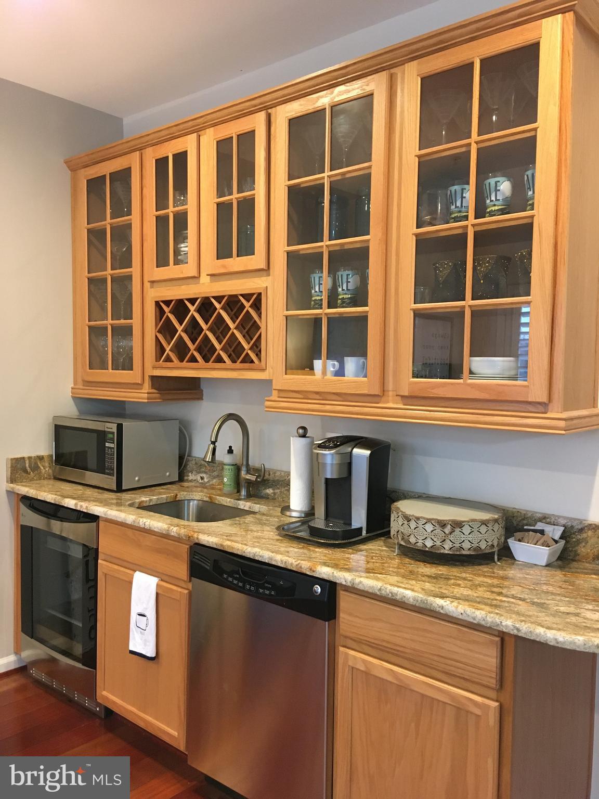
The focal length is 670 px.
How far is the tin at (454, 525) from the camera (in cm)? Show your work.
Opposite edges: (390, 519), (505, 533)
Actual span: about 36.2 cm
Span in the image = sqrt((505 - 390)^2 + (533 - 519)^2) = 116 px
Distance = focal length * actual span / span in the image = 670 * 36.2 / 116 = 209.1 cm
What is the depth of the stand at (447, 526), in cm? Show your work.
Opposite edges: (390, 521), (504, 531)
Actual span: about 36.0 cm
Span in the image = sqrt((504 - 390)^2 + (531 - 521)^2) = 114 px
Distance = focal length * actual span / span in the image = 670 * 36.0 / 114 = 211.6 cm
